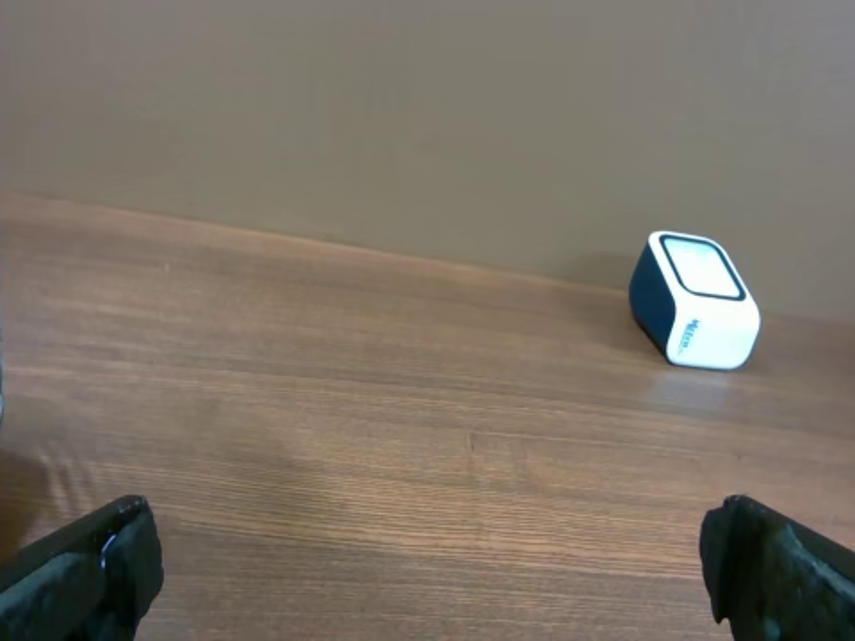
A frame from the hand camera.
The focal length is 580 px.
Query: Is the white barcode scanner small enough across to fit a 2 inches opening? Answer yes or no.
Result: no
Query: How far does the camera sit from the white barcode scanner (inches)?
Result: approx. 20.4 inches
